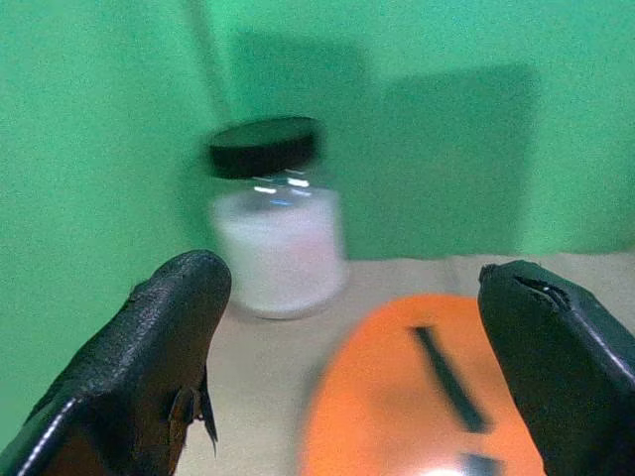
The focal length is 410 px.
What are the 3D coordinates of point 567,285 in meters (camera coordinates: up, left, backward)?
(-0.009, -0.046, -0.076)

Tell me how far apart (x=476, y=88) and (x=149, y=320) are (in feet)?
1.156

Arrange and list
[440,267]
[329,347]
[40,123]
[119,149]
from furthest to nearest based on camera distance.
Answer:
[440,267]
[329,347]
[119,149]
[40,123]

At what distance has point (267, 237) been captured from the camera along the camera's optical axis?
32.5 cm

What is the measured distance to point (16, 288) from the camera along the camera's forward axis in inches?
8.51

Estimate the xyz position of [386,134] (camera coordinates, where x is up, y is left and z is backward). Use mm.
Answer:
(96, -61, -377)

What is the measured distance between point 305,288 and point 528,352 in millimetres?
283

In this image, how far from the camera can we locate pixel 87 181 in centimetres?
25.8

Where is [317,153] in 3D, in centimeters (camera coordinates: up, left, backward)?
(6.6, 0.3, -31.9)

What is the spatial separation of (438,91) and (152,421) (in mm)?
352

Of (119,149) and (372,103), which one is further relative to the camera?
(372,103)

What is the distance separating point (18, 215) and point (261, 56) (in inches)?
9.44

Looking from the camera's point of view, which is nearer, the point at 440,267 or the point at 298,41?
the point at 298,41

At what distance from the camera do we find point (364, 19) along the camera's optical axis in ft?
1.102

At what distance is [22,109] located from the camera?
0.220 meters

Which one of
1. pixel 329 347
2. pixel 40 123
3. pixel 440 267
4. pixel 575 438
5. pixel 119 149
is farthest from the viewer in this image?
pixel 440 267

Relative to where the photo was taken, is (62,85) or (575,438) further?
(62,85)

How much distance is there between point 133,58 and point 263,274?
0.627 feet

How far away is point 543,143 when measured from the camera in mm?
356

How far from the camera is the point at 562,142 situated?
353 mm

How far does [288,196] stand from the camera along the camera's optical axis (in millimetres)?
321

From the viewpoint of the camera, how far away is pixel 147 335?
64 mm

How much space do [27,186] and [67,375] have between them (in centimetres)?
21.2
